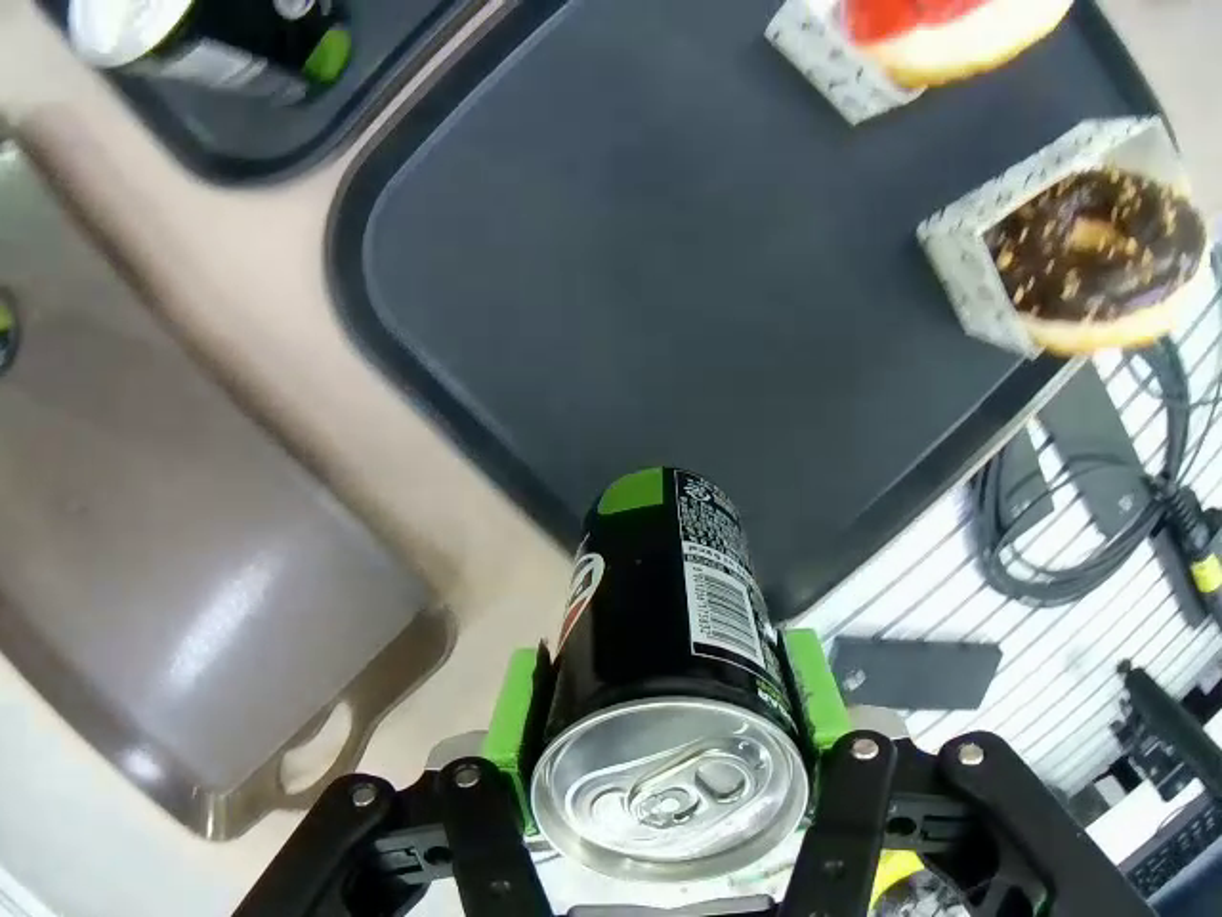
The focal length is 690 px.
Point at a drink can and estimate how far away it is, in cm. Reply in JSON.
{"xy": [669, 652], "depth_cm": 11.9}
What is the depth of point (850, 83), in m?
0.21
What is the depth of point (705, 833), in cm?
11.5
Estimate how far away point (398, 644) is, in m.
0.32
